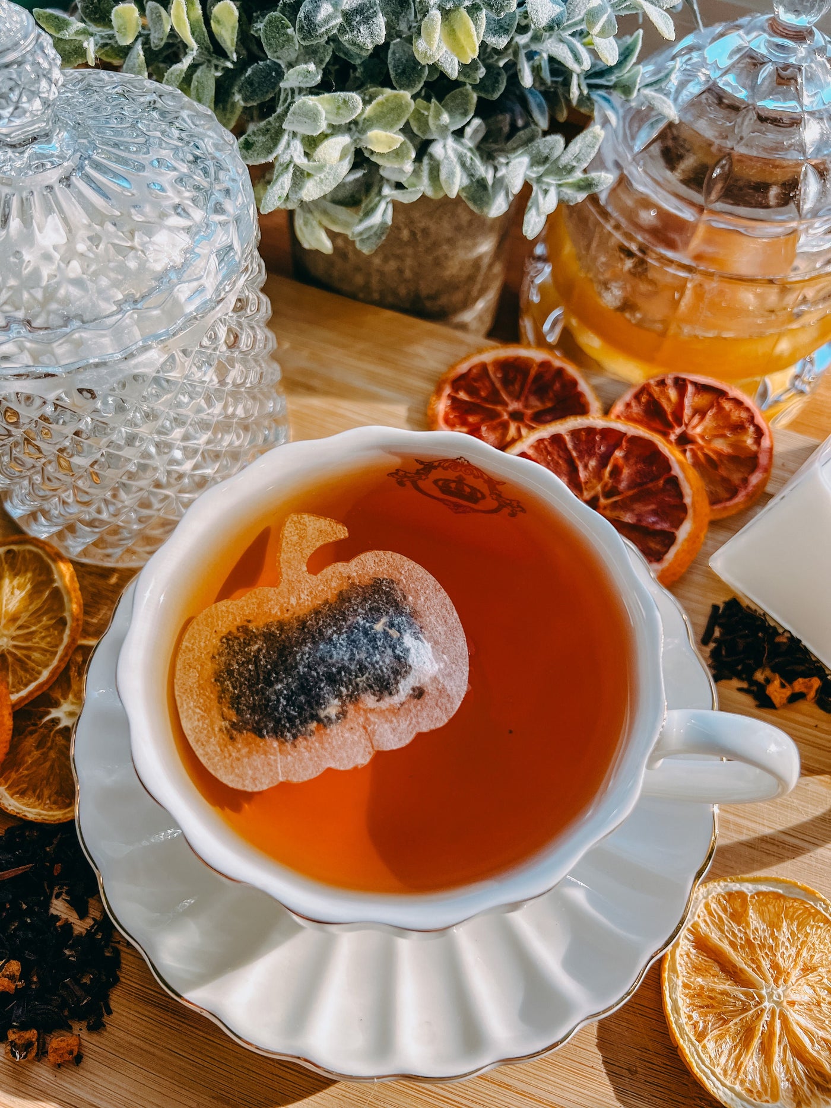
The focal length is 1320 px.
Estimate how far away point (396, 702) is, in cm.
27.2
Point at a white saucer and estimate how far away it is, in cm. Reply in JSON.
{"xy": [374, 966], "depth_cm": 26.0}
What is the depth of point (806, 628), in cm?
31.3
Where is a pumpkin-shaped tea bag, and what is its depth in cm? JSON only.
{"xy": [320, 665], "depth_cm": 26.9}
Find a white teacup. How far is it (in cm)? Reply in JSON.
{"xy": [544, 870], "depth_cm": 23.4}
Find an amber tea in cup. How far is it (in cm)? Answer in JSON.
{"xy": [502, 702], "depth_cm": 27.5}
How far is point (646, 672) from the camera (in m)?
0.248
